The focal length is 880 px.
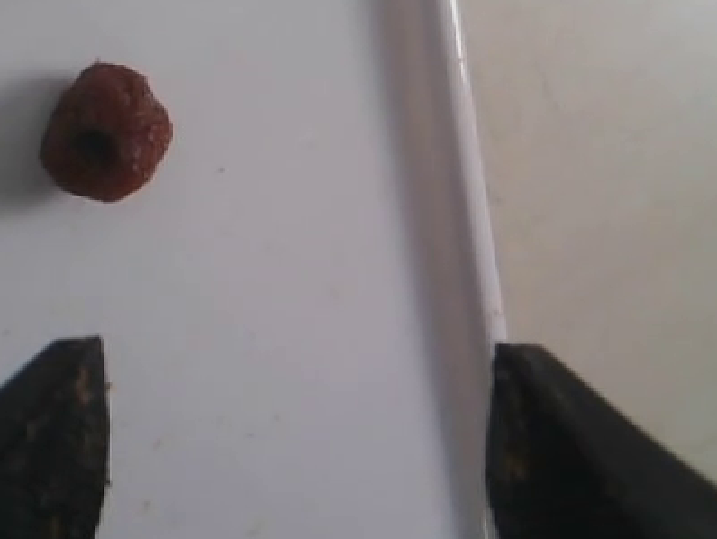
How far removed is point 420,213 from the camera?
0.23m

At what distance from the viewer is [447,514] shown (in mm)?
263

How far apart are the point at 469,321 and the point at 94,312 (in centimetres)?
10.1

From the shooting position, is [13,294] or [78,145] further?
[13,294]

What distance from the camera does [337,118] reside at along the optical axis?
0.21 metres

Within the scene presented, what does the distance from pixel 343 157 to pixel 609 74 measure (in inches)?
3.41

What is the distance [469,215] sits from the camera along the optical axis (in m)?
0.23

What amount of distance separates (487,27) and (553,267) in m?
0.07

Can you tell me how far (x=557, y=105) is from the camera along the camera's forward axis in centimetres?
24.5

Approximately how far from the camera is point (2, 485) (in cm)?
8.3

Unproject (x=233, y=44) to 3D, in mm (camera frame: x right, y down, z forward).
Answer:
(-28, -51, 195)

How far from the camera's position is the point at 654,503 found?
0.08 m

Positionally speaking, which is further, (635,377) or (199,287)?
(635,377)

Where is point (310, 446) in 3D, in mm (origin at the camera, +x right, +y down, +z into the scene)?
(-12, 45, 234)

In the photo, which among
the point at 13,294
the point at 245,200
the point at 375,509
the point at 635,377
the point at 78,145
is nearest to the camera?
the point at 78,145

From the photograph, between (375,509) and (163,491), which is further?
(375,509)

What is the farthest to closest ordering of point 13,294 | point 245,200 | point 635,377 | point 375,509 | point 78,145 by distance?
point 635,377 → point 375,509 → point 245,200 → point 13,294 → point 78,145

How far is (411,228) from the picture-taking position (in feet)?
0.76

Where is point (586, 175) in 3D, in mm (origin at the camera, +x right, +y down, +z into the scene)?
(65, -27, 257)

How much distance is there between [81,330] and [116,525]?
4.9 cm

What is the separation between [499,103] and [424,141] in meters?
0.03

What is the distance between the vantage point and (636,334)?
0.927 feet

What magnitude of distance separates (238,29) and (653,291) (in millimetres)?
157
